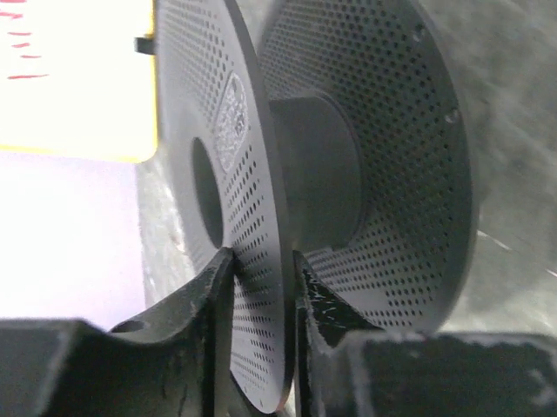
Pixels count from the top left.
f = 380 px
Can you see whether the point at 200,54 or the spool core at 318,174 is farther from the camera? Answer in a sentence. Between the point at 200,54 and the spool core at 318,174, the greater distance from the camera belongs to the spool core at 318,174.
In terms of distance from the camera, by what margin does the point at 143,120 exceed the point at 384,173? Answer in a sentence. How much farther the point at 143,120 is than the point at 384,173 from the camera: 0.221 meters.
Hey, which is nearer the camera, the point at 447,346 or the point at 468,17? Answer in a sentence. Of the point at 447,346 and the point at 468,17, the one in front from the camera's view is the point at 447,346.
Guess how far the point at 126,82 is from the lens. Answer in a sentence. The point at 126,82 appears at a camera distance of 0.364 meters.
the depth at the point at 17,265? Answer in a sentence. The distance between the lens and the point at 17,265 is 0.530 meters.
